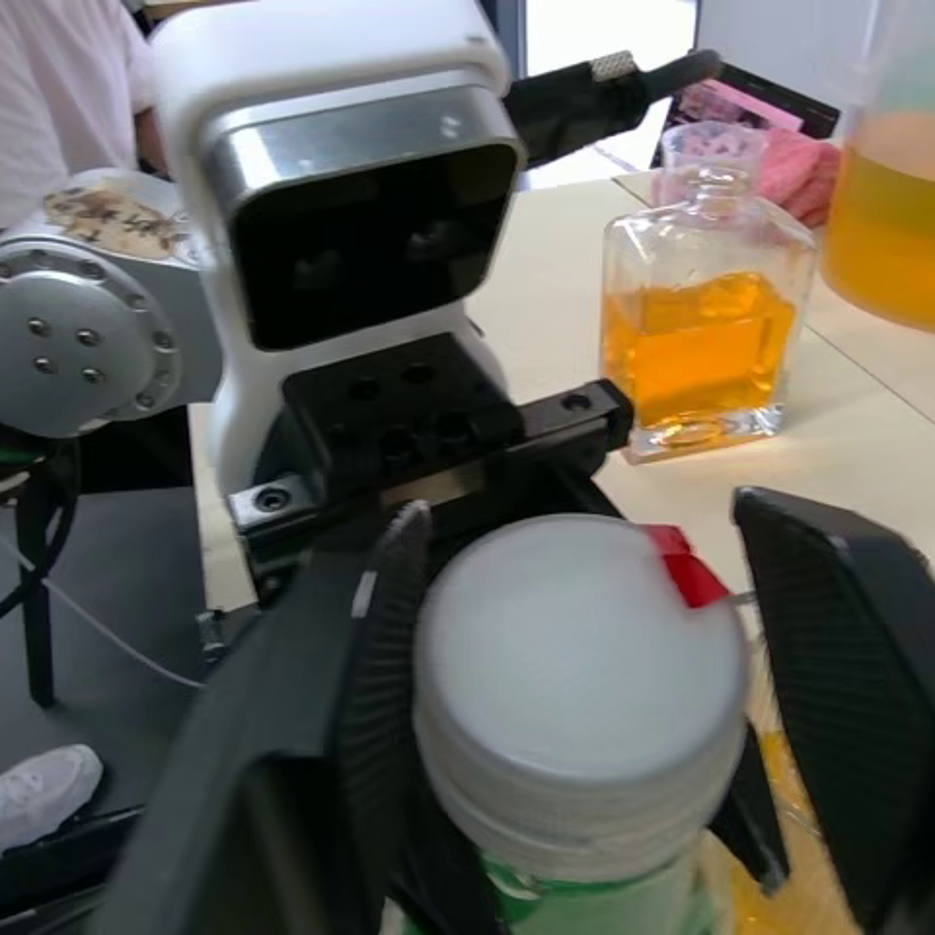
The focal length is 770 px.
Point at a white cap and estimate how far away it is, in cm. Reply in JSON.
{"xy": [581, 700], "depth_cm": 8.8}
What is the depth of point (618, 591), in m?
0.099
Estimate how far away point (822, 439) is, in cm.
42.6
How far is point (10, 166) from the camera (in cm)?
72.5
